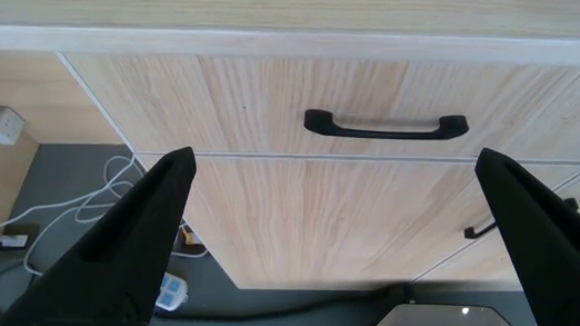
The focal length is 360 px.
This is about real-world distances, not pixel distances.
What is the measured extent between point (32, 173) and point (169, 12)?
1.154m

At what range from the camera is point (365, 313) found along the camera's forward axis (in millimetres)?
988

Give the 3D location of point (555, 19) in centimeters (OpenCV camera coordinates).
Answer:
(16.5, -8.9, 22.1)

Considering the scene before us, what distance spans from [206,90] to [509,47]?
0.200 metres

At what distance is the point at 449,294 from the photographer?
1002mm

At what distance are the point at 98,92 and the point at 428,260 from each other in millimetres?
622

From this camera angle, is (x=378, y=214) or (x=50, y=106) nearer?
(x=378, y=214)

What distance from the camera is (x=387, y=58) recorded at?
231 millimetres

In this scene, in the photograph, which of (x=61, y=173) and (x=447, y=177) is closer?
(x=447, y=177)

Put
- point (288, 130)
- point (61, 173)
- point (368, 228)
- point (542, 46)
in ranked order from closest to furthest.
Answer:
1. point (542, 46)
2. point (288, 130)
3. point (368, 228)
4. point (61, 173)

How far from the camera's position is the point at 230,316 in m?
0.981

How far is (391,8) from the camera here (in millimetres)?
225

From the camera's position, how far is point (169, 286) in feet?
3.260

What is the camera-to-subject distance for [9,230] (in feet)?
3.537

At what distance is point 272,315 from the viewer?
3.223ft

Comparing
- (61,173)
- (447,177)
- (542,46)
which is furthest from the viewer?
(61,173)

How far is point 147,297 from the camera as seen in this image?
0.313ft

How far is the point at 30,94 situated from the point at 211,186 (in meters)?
0.845

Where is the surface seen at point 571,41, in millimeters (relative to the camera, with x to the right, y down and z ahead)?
(171, -73, 215)

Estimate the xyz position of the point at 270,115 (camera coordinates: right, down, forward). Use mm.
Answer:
(-14, -37, 292)

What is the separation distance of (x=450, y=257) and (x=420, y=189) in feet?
1.110

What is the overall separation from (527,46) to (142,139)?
299 mm

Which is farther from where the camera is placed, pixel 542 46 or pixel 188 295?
pixel 188 295
